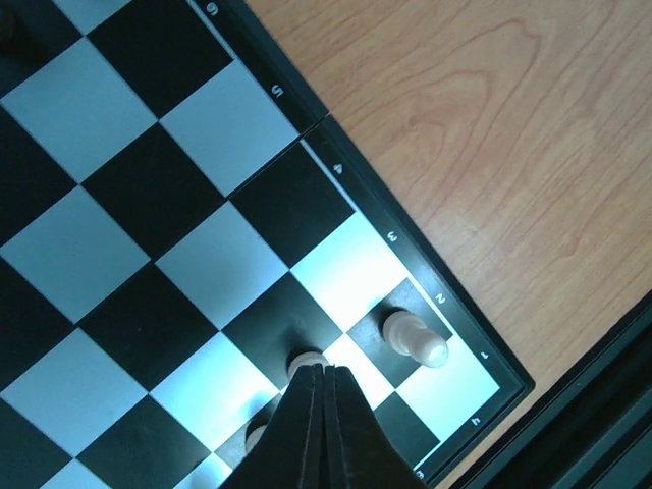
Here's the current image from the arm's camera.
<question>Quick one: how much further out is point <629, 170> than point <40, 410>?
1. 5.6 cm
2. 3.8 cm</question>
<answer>1</answer>
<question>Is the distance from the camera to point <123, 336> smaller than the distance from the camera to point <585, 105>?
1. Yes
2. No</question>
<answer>1</answer>
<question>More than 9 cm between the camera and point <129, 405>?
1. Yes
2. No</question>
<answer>1</answer>
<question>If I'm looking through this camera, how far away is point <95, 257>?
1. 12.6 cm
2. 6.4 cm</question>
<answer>1</answer>
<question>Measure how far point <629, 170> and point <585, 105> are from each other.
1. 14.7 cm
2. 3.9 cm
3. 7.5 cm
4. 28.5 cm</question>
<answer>2</answer>
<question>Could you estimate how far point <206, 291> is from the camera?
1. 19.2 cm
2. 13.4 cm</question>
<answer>2</answer>
